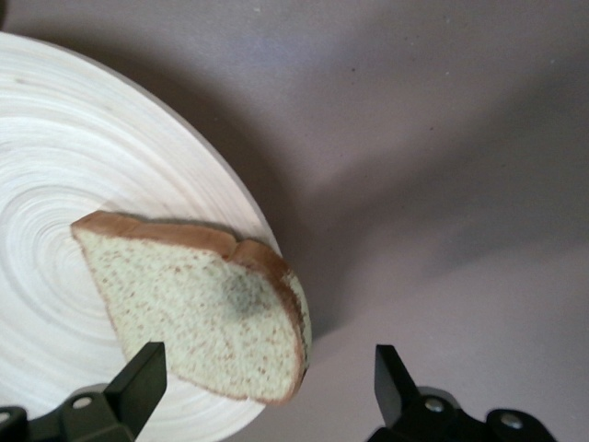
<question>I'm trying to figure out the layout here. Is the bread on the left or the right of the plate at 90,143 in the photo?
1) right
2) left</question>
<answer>1</answer>
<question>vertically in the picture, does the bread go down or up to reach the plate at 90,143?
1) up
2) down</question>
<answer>1</answer>
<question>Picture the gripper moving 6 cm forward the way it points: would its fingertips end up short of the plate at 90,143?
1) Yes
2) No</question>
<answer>2</answer>
